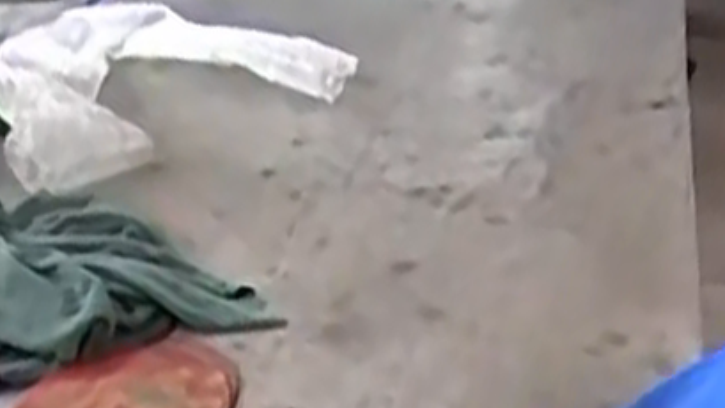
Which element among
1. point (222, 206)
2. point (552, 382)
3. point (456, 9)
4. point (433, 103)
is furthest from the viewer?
point (456, 9)

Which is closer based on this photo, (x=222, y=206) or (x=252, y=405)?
(x=252, y=405)

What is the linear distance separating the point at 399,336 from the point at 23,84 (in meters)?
0.37

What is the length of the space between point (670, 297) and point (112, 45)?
1.860ft

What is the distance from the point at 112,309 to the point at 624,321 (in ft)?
0.92

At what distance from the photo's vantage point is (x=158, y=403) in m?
0.69

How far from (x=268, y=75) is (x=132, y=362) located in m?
0.36

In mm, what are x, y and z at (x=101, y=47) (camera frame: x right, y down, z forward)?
(-213, -128, 1109)

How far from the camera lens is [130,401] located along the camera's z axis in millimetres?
700

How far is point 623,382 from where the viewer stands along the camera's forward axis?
0.65 meters

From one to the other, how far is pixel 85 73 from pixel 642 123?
1.410 feet

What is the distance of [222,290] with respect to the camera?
767 millimetres

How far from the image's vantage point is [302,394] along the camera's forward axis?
69.5cm

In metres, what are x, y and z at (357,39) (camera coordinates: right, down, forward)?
(-0.005, -0.155, 1.267)

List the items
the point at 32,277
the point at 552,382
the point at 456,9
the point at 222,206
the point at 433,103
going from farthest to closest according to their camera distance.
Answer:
the point at 456,9 → the point at 433,103 → the point at 222,206 → the point at 32,277 → the point at 552,382

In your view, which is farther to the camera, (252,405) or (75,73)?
(75,73)

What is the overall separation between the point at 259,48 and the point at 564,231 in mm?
324

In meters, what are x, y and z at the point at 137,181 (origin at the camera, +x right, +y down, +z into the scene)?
(-0.154, -0.015, 0.927)

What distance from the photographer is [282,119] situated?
98.4 centimetres

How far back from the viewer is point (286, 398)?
691 mm

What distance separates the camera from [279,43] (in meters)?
1.02

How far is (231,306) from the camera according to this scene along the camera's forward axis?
29.92 inches

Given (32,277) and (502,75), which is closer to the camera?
(32,277)
